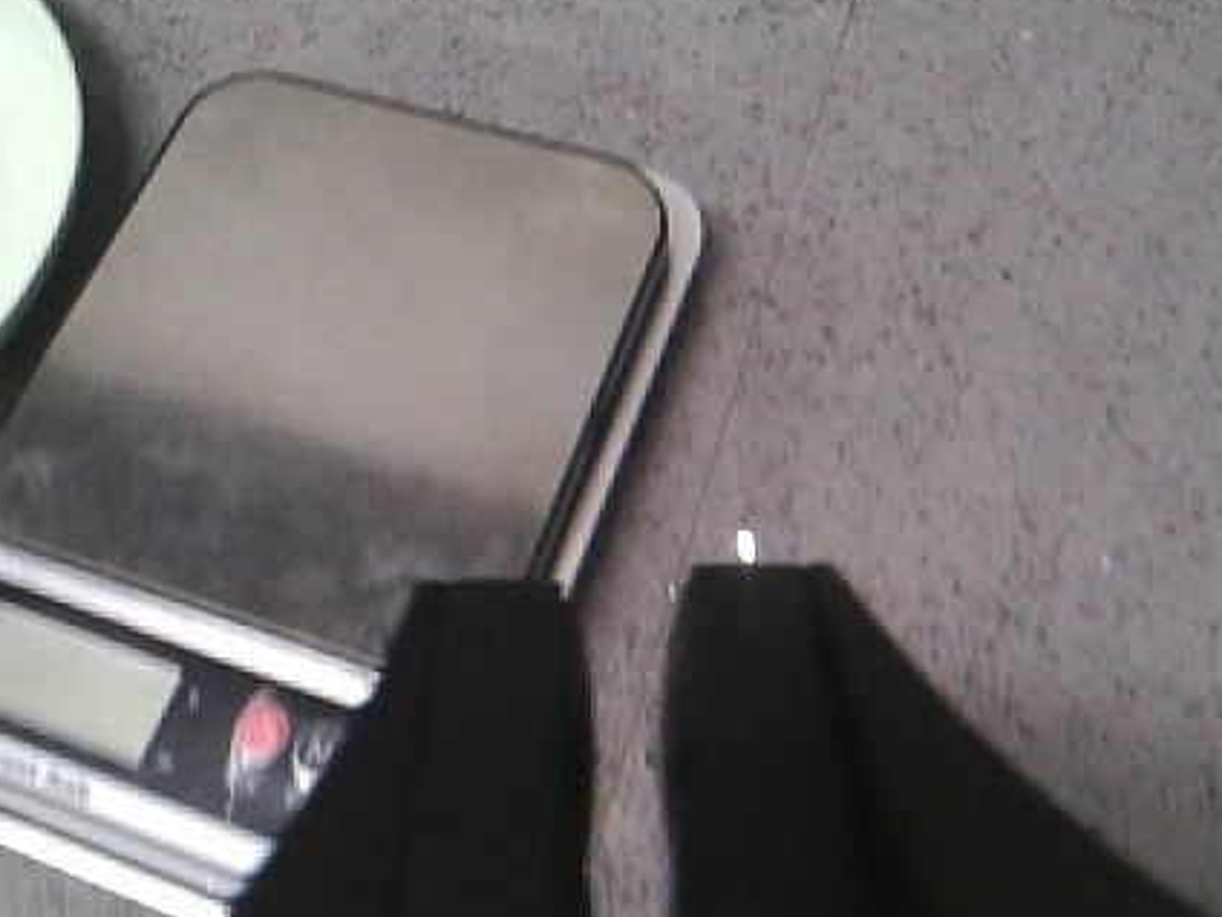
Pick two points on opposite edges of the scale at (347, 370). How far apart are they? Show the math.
Actual size ≈ 19.8 cm
Edge pixels: (79, 875), (495, 130)
Size in the image = √((495 − 79)² + (875 − 130)²) = 853 px
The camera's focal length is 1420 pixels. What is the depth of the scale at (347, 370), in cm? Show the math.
Depth = focal length × actual size ÷ size in the image = 1420 × 19.8 ÷ 853 = 33.0 cm
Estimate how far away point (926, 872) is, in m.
0.072
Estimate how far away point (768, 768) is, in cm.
8.7
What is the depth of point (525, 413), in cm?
33.2
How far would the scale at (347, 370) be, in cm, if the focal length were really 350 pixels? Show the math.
Depth = focal length × actual size ÷ size in the image = 350 × 19.8 ÷ 853 = 8.1 cm
